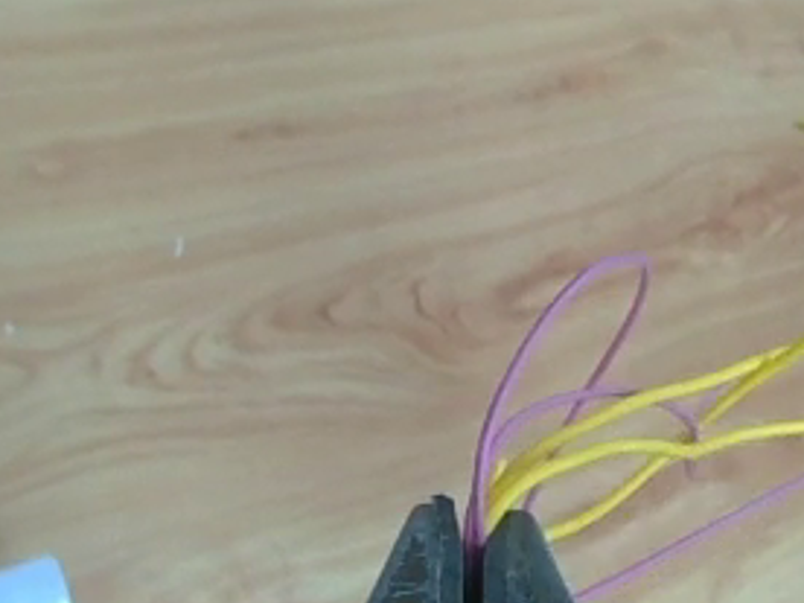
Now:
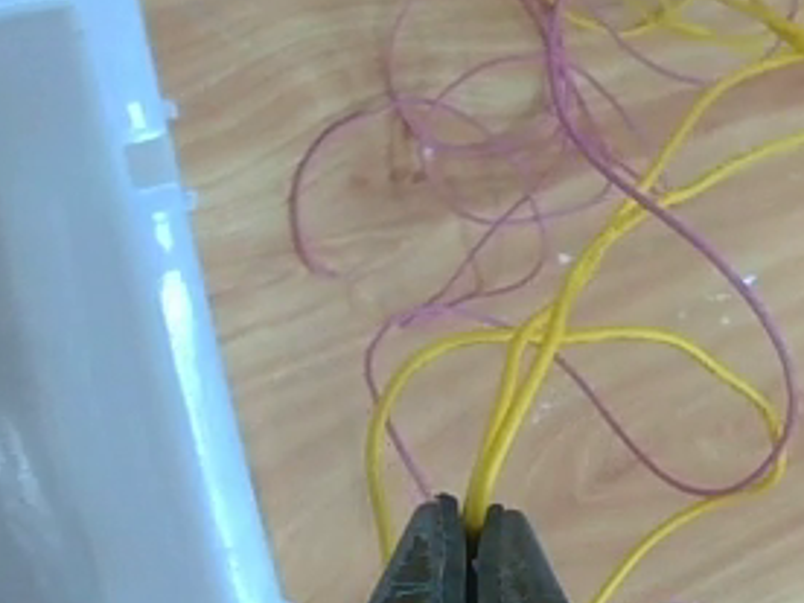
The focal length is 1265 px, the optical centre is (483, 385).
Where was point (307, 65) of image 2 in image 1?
[200, 590]
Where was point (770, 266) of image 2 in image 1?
out of view
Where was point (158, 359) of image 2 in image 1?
out of view
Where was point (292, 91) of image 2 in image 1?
out of view
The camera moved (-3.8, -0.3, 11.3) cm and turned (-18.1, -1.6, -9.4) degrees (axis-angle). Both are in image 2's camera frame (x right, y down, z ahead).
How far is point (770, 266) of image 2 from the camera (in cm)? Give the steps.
Same point in image 1: out of view, so can't triangulate
Depth: about 38.7 cm
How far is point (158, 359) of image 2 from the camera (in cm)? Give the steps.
Same point in image 1: out of view, so can't triangulate
Depth: about 20.1 cm
